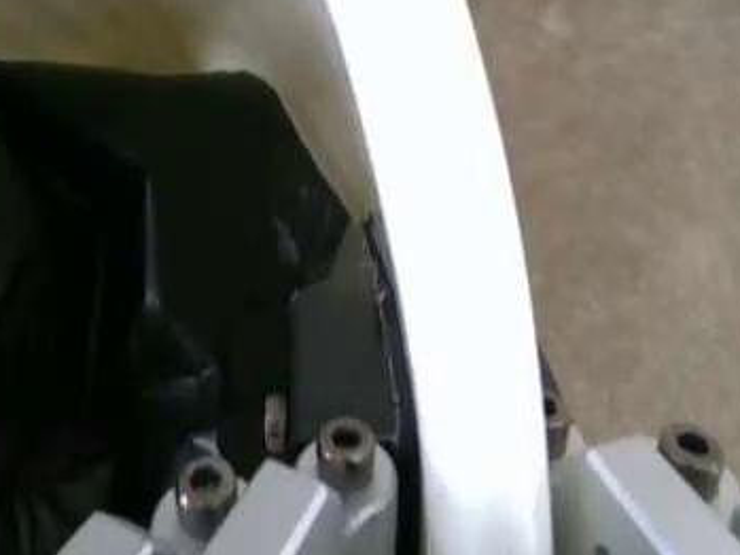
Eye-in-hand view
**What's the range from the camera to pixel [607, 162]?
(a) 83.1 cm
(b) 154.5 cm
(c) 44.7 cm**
c

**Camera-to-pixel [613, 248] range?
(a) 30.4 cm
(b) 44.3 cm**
b

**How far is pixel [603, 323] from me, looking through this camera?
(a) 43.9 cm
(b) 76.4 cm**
a

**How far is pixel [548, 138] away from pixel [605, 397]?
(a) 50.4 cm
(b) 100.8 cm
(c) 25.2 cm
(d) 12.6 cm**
d

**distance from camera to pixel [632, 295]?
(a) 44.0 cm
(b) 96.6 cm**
a

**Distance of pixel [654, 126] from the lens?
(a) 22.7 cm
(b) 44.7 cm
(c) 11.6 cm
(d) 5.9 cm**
b

